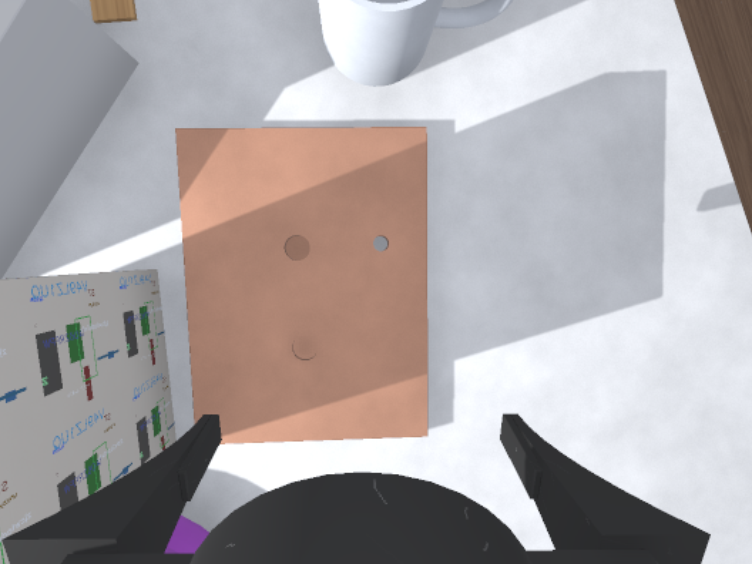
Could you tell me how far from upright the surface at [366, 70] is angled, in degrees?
0 degrees
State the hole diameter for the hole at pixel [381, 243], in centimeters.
1.0 cm
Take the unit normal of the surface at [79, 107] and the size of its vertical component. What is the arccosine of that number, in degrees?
90 degrees
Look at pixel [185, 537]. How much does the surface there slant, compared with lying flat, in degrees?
27 degrees
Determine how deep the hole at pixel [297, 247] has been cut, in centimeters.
0.5 cm
